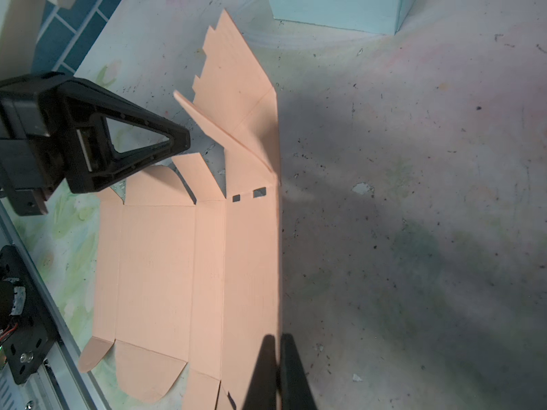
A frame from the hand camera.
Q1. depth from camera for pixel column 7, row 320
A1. The camera is 29.6cm from pixel column 7, row 320.

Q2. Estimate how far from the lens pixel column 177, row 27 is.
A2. Roughly 37.1cm from the viewpoint.

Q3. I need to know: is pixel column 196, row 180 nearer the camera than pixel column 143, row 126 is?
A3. no

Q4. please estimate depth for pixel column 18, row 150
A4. 12.7cm.

